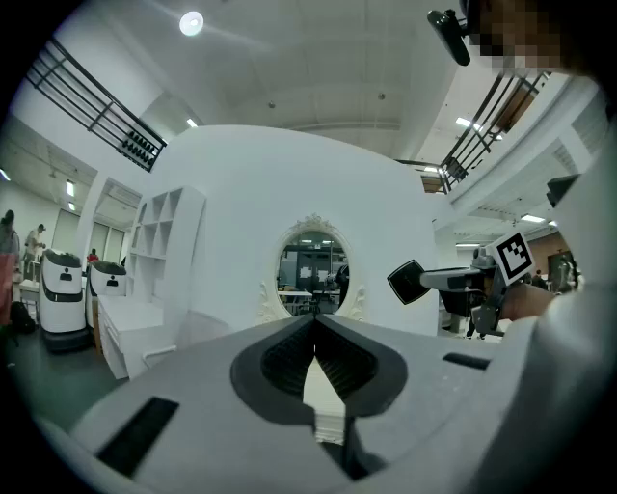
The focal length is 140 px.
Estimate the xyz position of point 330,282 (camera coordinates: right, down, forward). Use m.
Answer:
(0.129, 0.230, 0.868)

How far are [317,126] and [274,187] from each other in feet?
15.341

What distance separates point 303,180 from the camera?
1.054 m

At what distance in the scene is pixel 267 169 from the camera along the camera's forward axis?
1.149 m

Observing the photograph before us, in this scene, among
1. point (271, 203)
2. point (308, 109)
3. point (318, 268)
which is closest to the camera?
point (318, 268)

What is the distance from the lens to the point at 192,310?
0.925m

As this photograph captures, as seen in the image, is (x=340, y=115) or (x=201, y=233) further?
(x=340, y=115)

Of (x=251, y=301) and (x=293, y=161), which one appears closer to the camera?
(x=251, y=301)

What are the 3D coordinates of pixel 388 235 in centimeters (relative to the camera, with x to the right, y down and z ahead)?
(50.9, -5.7, 85.9)

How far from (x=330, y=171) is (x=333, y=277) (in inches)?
30.77

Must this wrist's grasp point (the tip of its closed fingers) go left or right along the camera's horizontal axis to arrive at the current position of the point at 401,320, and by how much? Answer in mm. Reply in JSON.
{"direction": "right", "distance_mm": 543}

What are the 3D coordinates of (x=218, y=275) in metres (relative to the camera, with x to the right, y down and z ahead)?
(-0.701, 0.238, 1.005)

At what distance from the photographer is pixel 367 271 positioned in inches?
32.53

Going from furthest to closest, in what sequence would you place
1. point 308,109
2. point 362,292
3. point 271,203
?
point 308,109
point 271,203
point 362,292

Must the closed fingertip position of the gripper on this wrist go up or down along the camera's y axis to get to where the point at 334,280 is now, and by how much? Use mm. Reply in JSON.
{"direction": "down", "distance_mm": 164}

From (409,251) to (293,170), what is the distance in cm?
103.6

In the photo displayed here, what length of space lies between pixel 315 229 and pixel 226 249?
0.712 metres

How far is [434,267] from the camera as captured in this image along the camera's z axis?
76.4 centimetres

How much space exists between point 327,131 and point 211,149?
4.351 metres

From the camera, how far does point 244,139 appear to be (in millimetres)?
1333

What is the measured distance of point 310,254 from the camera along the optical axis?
0.916 meters

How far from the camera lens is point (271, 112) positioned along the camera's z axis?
341.3 centimetres

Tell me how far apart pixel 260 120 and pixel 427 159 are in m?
5.584

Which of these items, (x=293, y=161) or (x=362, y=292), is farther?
(x=293, y=161)

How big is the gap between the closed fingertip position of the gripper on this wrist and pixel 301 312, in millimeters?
822

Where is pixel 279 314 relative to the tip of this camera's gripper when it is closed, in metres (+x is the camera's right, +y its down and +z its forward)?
(-0.186, 0.357, 0.692)

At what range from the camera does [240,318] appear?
906mm
